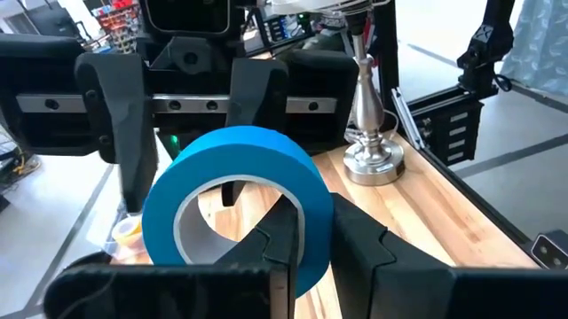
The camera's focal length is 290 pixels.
Question: Tell me if pixel (x=25, y=138) is farther away than pixel (x=256, y=241).
Answer: yes

Question: Where along the depth axis is pixel (x=287, y=82), counting from the camera? I need it in centimeters. Digits only.
Answer: 15

Question: Relative to pixel (x=510, y=55), how far back does pixel (x=78, y=188) sit? I need it in centimeters. Digits only.
Answer: 52

